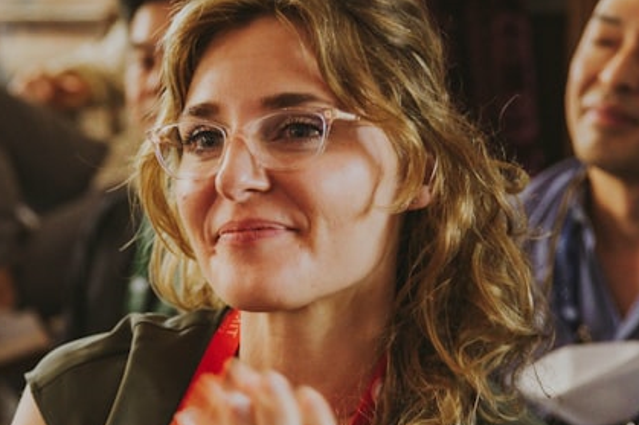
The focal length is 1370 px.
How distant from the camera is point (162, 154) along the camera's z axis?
1250mm

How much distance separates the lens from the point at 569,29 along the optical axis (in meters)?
3.07

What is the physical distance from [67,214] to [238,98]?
2.20 metres

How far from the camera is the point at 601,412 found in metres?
1.87

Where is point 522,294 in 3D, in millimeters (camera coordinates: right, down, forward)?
(191, 78, 1311)

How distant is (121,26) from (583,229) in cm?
198

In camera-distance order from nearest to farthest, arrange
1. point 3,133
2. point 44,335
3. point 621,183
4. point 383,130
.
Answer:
point 383,130 → point 621,183 → point 44,335 → point 3,133

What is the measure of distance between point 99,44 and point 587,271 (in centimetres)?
224

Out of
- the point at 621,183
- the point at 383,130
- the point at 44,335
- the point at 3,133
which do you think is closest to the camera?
the point at 383,130

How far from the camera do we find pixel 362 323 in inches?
49.5

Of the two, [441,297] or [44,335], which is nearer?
[441,297]

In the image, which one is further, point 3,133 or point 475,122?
point 3,133

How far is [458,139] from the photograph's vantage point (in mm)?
1262

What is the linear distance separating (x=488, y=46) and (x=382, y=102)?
1794mm

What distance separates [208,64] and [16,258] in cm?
214

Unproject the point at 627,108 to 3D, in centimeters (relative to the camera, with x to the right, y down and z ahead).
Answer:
(43, -14, 198)

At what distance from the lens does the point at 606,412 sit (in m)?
1.88

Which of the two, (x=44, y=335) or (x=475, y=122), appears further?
(x=44, y=335)

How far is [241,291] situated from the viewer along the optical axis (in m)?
1.13

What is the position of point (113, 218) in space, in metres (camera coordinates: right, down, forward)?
(-0.39, 0.01, 2.59)

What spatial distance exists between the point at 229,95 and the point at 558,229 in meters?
0.98

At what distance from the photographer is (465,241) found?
1275 millimetres

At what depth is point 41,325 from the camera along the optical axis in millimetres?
3099
